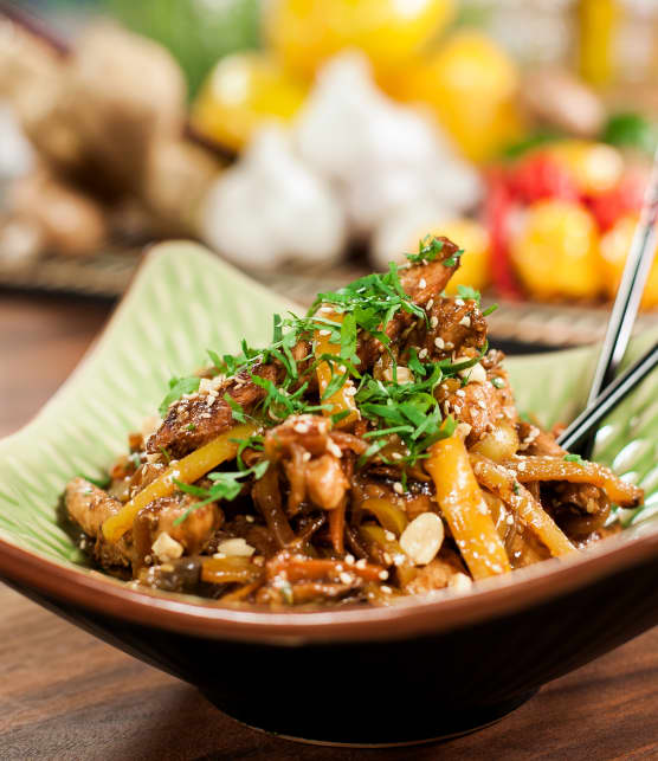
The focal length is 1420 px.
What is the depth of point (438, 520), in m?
0.29
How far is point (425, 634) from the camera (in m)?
0.23
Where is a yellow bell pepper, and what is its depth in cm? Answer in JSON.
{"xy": [178, 473], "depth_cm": 29.5}
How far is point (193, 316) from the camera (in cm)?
41.2
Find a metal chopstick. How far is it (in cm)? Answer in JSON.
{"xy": [608, 400], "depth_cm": 35.4}
